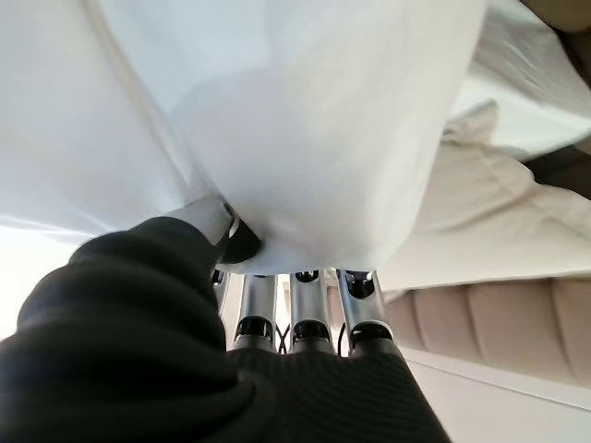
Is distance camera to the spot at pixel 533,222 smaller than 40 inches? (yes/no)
Yes
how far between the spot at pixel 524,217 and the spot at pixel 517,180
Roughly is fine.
2 inches
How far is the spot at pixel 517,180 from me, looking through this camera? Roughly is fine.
15 inches
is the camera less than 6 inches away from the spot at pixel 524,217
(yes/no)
No
